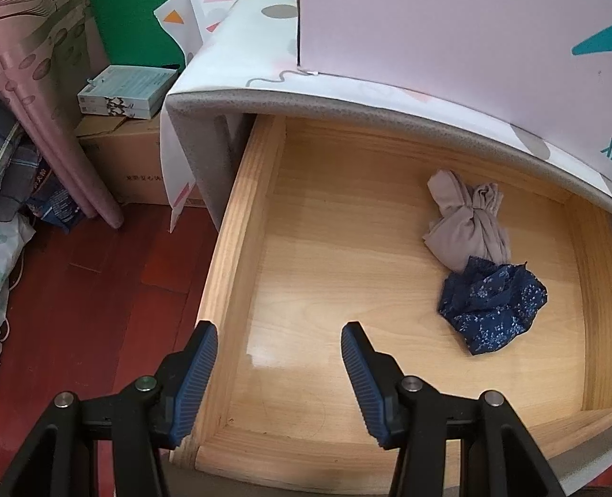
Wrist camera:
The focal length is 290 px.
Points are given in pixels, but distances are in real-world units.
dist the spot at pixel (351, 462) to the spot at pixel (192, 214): 59 centimetres.
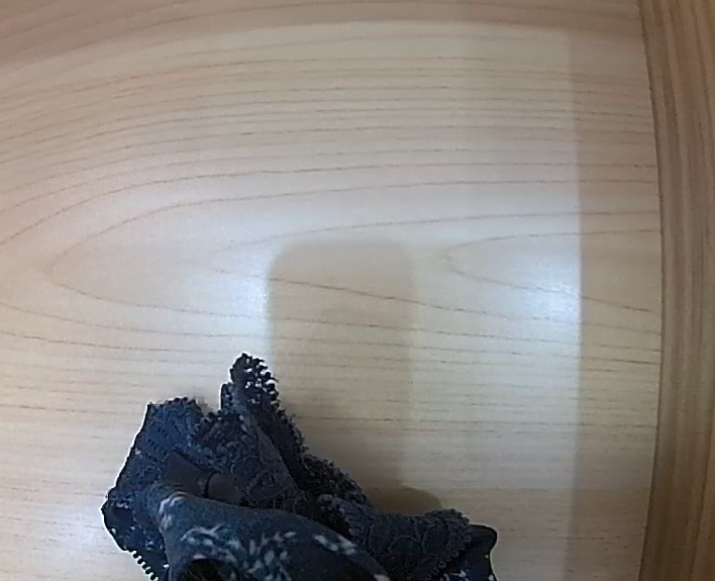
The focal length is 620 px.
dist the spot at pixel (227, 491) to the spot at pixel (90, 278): 7 centimetres.
